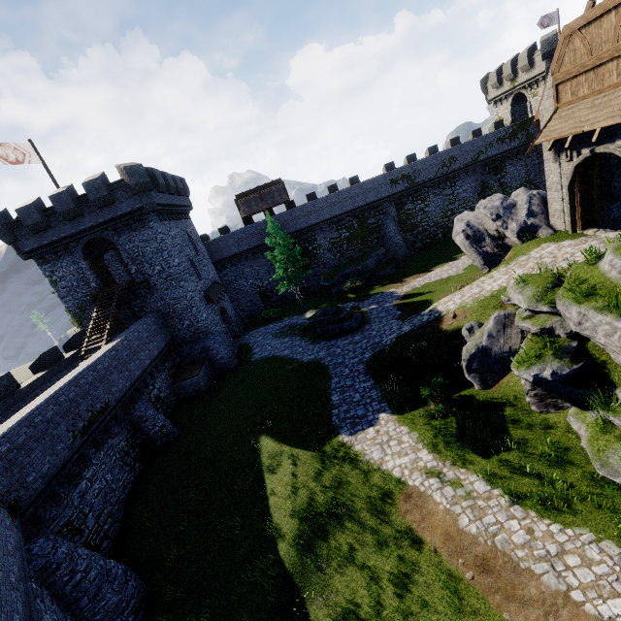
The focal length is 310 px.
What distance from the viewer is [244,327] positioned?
3612cm

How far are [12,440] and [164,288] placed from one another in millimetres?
15242

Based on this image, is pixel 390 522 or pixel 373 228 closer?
pixel 390 522

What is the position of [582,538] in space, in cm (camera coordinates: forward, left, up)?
(809, -709, -593)

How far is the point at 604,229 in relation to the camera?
15.3 meters

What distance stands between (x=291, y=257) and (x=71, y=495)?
2396cm

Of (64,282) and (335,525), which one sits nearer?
(335,525)

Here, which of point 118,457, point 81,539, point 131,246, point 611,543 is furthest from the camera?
point 131,246

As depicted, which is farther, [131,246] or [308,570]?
[131,246]

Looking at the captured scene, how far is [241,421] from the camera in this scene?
1877cm

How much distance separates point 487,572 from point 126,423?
18.3m

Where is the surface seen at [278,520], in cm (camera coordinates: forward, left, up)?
(1262, 128, -854)

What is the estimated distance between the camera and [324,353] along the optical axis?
22.4 m

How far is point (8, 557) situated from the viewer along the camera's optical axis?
316 inches

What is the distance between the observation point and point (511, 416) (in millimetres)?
12156

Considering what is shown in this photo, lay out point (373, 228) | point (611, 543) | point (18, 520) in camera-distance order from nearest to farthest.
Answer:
point (611, 543)
point (18, 520)
point (373, 228)

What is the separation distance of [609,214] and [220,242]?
1347 inches

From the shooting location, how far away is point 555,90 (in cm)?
1466

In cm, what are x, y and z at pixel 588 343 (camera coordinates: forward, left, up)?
(1074, -962, -112)

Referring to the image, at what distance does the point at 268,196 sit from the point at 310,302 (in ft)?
45.7

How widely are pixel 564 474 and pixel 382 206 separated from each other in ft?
111

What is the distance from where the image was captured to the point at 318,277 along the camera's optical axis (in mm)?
40469

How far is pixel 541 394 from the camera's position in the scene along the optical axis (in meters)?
11.4
